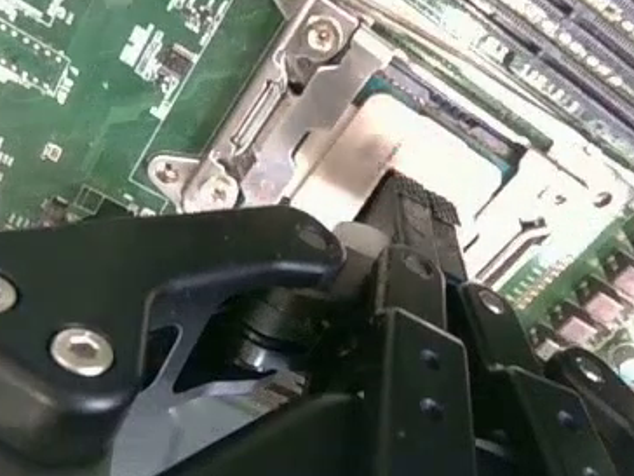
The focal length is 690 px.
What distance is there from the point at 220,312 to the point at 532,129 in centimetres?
9.2

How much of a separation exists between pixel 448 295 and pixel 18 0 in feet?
0.367

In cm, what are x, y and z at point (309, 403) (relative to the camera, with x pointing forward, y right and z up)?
(8.8, -0.1, -2.1)

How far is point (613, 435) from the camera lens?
10.4 centimetres

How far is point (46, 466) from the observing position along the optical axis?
0.239 feet

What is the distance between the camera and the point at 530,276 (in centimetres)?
18.8

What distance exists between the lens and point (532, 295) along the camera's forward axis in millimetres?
191

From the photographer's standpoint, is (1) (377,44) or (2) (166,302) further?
(1) (377,44)

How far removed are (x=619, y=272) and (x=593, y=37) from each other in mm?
66

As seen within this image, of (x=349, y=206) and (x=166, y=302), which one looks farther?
(x=349, y=206)

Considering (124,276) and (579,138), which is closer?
(124,276)

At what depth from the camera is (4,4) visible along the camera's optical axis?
15.5 centimetres

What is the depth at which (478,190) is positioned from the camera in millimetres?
166

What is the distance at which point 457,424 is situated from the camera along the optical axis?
84 millimetres

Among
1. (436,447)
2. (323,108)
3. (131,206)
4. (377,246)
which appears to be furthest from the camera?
(131,206)

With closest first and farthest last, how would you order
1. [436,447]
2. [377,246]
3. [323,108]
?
1. [436,447]
2. [377,246]
3. [323,108]

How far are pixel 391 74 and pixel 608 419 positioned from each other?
0.282 feet

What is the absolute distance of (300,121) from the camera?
159 mm

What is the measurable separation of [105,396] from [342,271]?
0.184ft

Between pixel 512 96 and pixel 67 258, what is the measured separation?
0.361 ft

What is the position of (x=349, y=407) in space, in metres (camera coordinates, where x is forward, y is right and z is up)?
(0.089, 0.004, -0.022)

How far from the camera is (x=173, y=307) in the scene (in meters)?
0.092

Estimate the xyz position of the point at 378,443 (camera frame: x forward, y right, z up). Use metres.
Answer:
(0.076, 0.007, -0.023)
